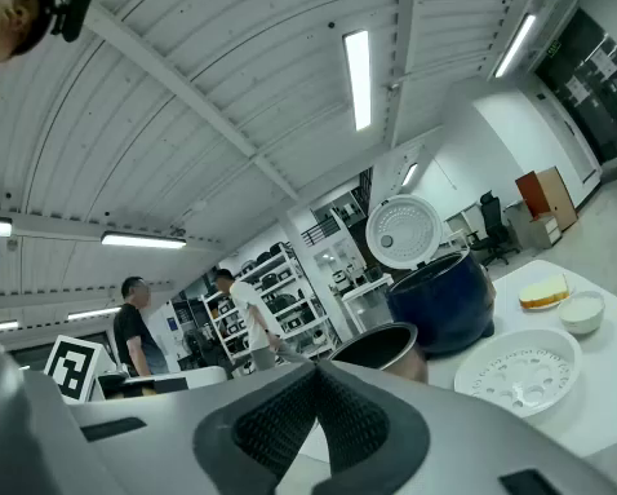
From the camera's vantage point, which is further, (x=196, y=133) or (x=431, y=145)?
(x=431, y=145)

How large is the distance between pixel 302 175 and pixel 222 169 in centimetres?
141.0

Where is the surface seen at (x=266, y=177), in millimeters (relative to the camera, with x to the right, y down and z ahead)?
(-638, -1062, 2883)

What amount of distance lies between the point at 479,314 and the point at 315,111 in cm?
251.7

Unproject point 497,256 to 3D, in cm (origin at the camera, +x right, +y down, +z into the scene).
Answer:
(286.9, 8.2, 223.2)

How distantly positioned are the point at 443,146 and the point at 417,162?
1.033m

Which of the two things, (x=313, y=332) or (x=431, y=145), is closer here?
(x=313, y=332)

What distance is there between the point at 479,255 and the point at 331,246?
11.447 feet

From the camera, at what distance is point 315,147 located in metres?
2.762

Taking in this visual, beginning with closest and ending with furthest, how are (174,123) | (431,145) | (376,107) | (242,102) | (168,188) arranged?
1. (174,123)
2. (242,102)
3. (168,188)
4. (376,107)
5. (431,145)

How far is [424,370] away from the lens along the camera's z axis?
1.014ft

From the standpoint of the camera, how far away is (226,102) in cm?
152.5

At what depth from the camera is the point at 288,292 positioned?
3.328m

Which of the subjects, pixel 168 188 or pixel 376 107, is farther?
pixel 376 107

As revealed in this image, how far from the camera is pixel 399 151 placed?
3422 millimetres

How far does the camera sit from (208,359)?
3.115m

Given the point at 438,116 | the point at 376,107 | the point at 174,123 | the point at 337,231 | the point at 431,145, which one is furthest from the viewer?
the point at 337,231

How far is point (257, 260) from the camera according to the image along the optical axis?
3.346 m

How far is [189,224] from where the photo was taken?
2.893 metres

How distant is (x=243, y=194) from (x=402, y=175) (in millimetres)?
3890

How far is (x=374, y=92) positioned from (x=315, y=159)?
1324mm

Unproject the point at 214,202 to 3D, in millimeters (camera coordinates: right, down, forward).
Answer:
(-1398, -687, 2769)

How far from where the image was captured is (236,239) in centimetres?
391.8
